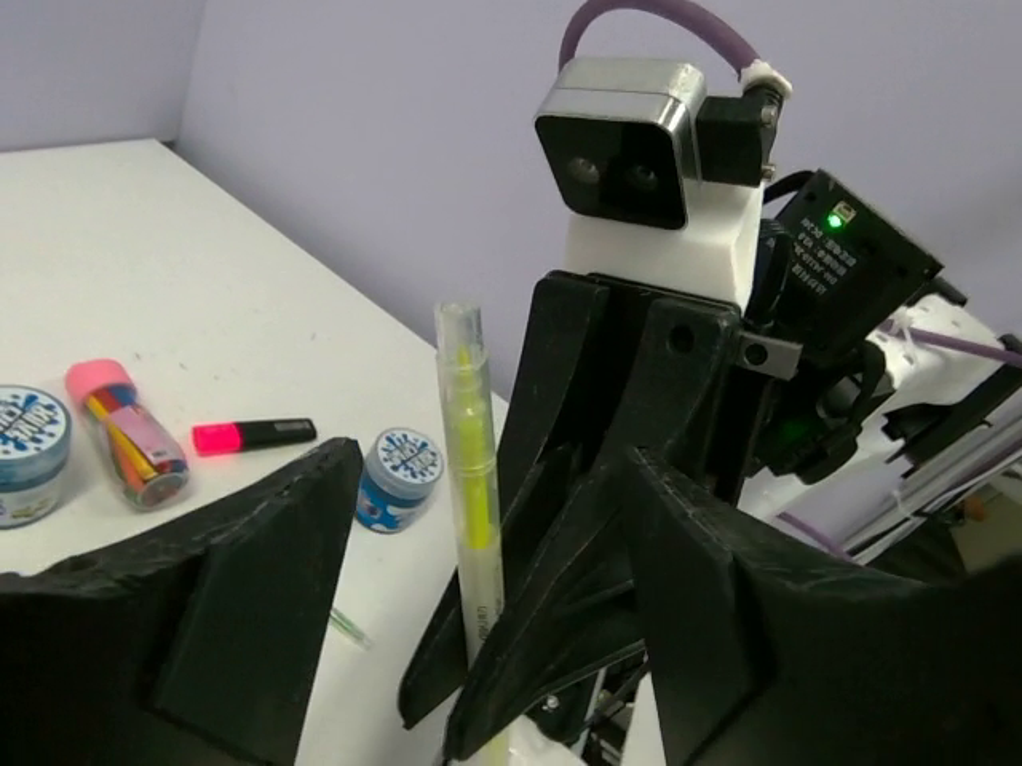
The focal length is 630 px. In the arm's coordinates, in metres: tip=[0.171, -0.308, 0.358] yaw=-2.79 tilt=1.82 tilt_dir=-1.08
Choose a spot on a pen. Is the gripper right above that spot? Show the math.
Pen: pixel (463, 366)
Spot straight below the gripper: below the picture
Gap right in the picture: about -0.019 m
Gap up in the picture: about -0.017 m (measured parallel to the ground, though from here the point appears above the landing spot)
Picture right, in the arm's axes = (cos(yaw), sin(yaw)) = (cos(-2.79), sin(-2.79)) = (-0.939, -0.344)
Picture up, in the arm's axes = (-sin(yaw), cos(yaw)) = (0.344, -0.939)
Move = gap right * picture right + gap up * picture up = -0.019 * (-0.939, -0.344) + (-0.017) * (0.344, -0.939) = (0.012, 0.022) m
Goal = tip + move = (0.171, -0.308) + (0.012, 0.022) = (0.183, -0.286) m
Distance to move = sqrt(0.012^2 + 0.022^2) = 0.025 m
Lined up (within 0.02 m)? 0.025 >= 0.02, so no
